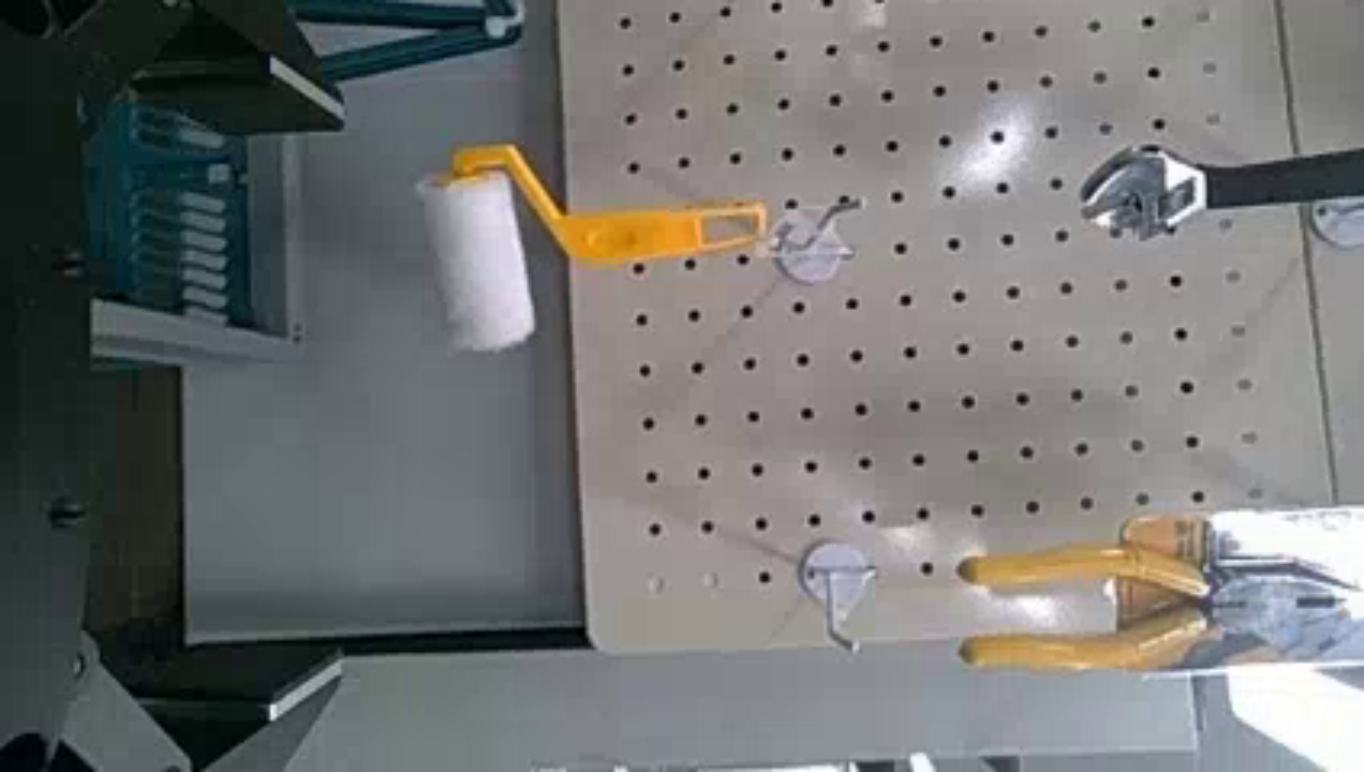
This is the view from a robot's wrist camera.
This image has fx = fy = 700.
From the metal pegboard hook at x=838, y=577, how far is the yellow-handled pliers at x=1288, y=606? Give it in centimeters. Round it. 19
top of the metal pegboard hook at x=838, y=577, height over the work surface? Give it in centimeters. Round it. 9
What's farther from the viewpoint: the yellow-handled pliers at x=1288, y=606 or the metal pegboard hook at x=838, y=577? metal pegboard hook
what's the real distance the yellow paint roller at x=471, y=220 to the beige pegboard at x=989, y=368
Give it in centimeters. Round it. 28
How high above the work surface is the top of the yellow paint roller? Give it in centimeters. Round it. 13
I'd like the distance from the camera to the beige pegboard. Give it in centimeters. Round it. 38
